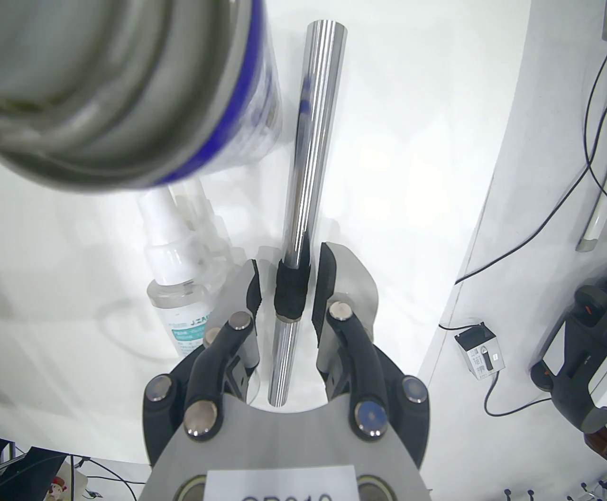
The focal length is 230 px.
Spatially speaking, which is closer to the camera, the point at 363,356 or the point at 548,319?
the point at 363,356

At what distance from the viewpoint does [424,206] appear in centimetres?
12.4

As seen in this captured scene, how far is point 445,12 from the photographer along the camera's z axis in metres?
0.09

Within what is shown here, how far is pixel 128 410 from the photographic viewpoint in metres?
0.21

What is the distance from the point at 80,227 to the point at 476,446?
1.99 metres

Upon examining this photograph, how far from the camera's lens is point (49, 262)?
0.14 metres

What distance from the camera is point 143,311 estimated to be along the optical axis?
156 mm

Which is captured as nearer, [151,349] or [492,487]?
[151,349]

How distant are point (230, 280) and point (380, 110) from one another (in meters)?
0.12

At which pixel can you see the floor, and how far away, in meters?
(526, 201), 0.672 meters

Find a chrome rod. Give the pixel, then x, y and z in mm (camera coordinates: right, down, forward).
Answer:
(310, 142), at (6, -47, 99)

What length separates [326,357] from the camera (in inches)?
3.34

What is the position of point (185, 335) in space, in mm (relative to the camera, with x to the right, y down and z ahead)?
(-55, 43, 113)

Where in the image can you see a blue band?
(236, 109)

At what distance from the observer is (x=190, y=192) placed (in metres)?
0.12

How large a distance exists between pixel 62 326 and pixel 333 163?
22.2 centimetres

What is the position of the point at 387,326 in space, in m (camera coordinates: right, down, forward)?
(0.063, 0.055, 0.161)

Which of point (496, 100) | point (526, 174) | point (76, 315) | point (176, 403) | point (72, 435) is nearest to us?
point (176, 403)

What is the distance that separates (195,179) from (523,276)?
43.47 inches

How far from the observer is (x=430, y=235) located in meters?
0.13

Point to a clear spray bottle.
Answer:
(173, 280)
